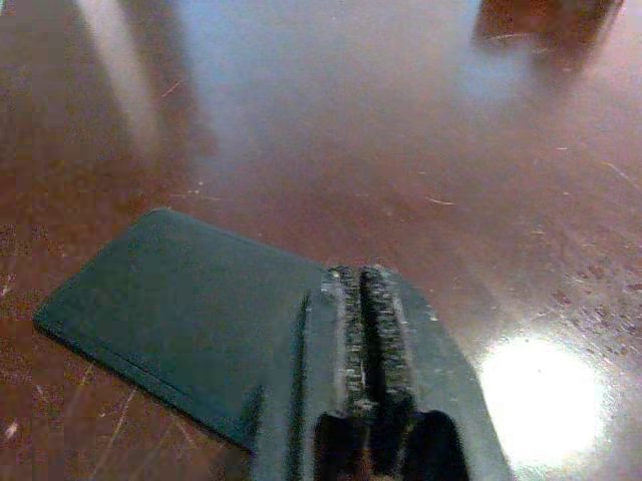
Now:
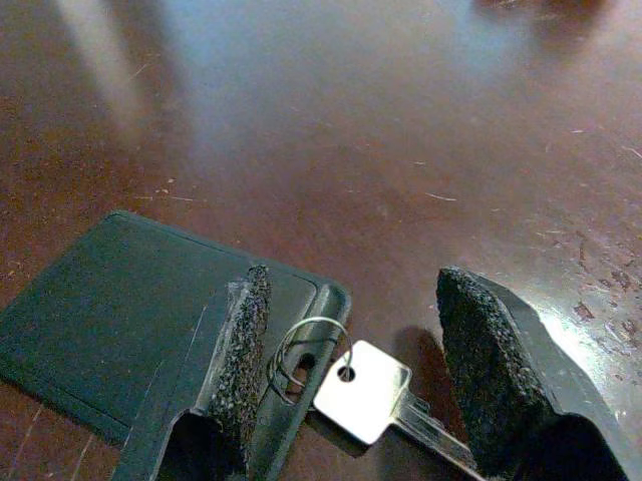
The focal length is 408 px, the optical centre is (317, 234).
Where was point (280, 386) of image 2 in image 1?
moved
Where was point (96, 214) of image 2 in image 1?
[135, 210]
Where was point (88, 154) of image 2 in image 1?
[126, 160]
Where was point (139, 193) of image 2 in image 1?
[172, 193]
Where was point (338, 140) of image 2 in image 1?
[348, 152]
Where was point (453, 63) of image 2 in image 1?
[453, 88]
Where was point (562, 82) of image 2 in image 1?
[550, 106]
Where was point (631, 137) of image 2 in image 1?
[610, 154]
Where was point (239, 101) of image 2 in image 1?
[260, 117]
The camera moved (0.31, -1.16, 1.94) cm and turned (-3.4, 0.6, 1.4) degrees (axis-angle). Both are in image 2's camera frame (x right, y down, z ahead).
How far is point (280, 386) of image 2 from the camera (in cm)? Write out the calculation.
Same point in image 1: it moved, so can't triangulate
Depth ≈ 10.6 cm
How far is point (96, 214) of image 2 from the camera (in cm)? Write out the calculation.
Same point in image 1: (135, 210)
Lens distortion: small
Corrected for the turn = (135, 210) rotated by (3.4, -0.6, -1.4) degrees = (128, 190)
Parallax in x = 128 - 96 = 32 px
Pixels from centre = 128 - 317 = -189 px
Depth = (focal length * move right - pixels from centre * move ahead) / parallax = (408 * 0.31 - (-189) * 1.94) / 32 = (126.48 - (-366.66)) / 32 = 493.14 / 32 = 15.4 cm
